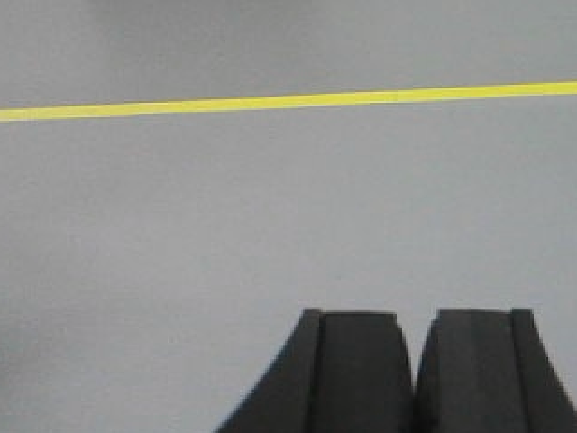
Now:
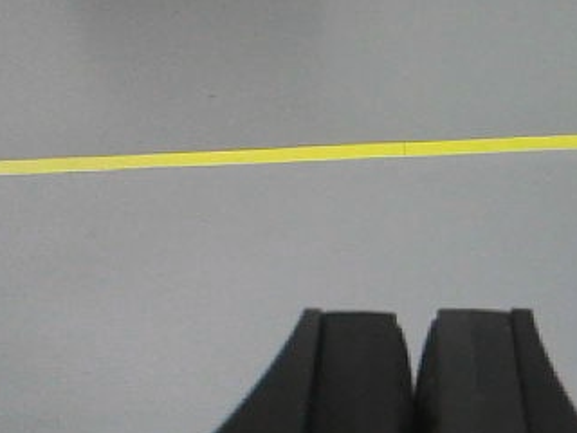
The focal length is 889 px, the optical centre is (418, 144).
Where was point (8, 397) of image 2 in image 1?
[49, 295]
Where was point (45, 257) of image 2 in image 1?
[75, 186]
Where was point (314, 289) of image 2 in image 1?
[316, 209]
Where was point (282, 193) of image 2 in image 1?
[285, 133]
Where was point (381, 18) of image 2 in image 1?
out of view
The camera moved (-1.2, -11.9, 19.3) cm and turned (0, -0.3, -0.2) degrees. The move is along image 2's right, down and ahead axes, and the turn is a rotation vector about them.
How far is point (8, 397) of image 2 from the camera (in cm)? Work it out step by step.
Match in image 1: (49, 295)
Lens distortion: small
With the camera's turn undone = (49, 295) rotated by (0, 0.3, 0.2) degrees = (54, 293)
Shift in y = 293 - 397 = -104 px
Pixels from centre = 293 - 144 = 149 px
Depth = (focal length * move down - pixels from centre * move ahead) / shift = (889 * (-11.9) - 149 * 19.3) / (-104) = (-10579.1 - 2875.7) / (-104) = -13454.8 / (-104) = 129.4 cm
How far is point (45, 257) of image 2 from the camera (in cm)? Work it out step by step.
Match in image 1: (75, 186)
Lens distortion: small
With the camera's turn undone = (75, 186) rotated by (0, 0.3, 0.2) degrees = (80, 185)
Shift in y = 185 - 257 = -72 px
Pixels from centre = 185 - 144 = 41 px
Depth = (focal length * move down - pixels from centre * move ahead) / shift = (889 * (-11.9) - 41 * 19.3) / (-72) = (-10579.1 - 791.3) / (-72) = -11370.4 / (-72) = 157.9 cm
